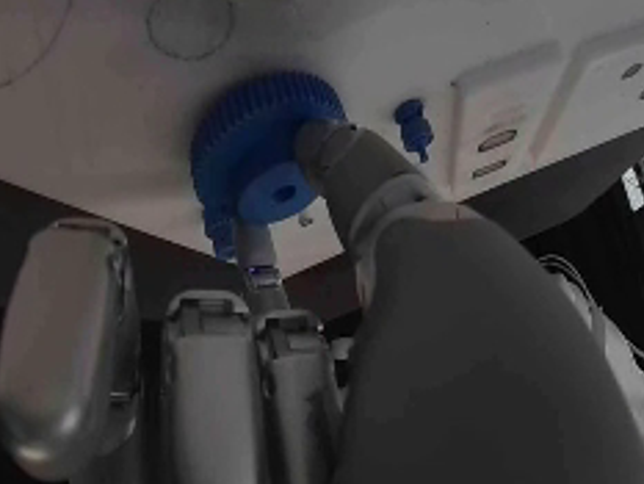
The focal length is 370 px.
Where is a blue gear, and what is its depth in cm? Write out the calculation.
Location: (241, 153)
Edge pixels: (200, 195), (339, 99)
Apparent size = √((339 − 200)² + (195 − 99)²) = 169 px
Actual size ≈ 6.1 cm
Distance from the camera = focal length × actual size ÷ apparent size = 370 × 6.1 ÷ 169 = 13.4 cm
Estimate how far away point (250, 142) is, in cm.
12.6
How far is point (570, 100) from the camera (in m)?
0.176
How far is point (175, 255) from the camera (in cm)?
23.2
